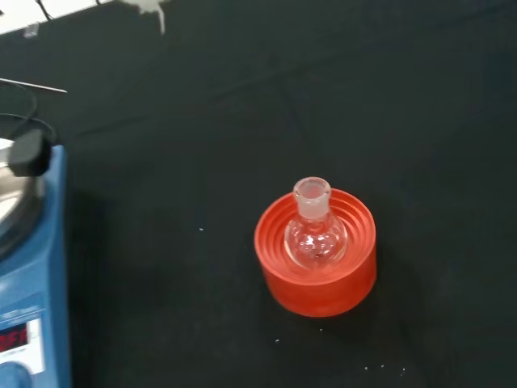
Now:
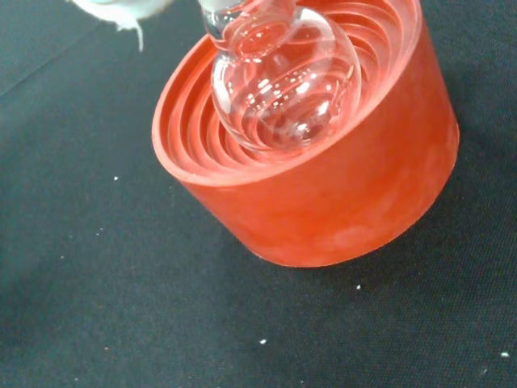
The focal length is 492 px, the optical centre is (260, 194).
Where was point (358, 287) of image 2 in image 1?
[320, 329]
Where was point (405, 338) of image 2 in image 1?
[334, 354]
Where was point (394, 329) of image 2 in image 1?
[330, 349]
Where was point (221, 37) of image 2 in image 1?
[299, 221]
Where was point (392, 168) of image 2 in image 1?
[347, 291]
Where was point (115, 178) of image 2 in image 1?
[202, 229]
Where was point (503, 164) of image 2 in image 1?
[387, 297]
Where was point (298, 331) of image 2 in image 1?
[292, 340]
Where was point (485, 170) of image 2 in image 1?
[381, 297]
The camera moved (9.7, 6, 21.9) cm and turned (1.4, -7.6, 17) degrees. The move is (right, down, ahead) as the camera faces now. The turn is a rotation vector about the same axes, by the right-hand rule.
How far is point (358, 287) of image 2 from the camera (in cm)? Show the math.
In image 1: (320, 329)
Lens distortion: small
Without the rotation = (320, 329) rotated by (-1.4, 7.6, -17) degrees = (428, 312)
Parallax in x = 428 - 358 = 70 px
Pixels from centre = 428 - 260 = 168 px
Depth = (focal length * move right - pixels from centre * move ahead) / parallax = (492 * 9.7 - 168 * 21.9) / 70 = (4772.4 - 3679.2) / 70 = 1093.2 / 70 = 15.6 cm
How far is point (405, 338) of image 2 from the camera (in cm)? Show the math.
In image 1: (334, 354)
Lens distortion: small
Without the rotation = (334, 354) rotated by (-1.4, 7.6, -17) degrees = (450, 333)
Parallax in x = 450 - 405 = 45 px
Pixels from centre = 450 - 260 = 190 px
Depth = (focal length * move right - pixels from centre * move ahead) / parallax = (492 * 9.7 - 190 * 21.9) / 45 = (4772.4 - 4161) / 45 = 611.4 / 45 = 13.6 cm
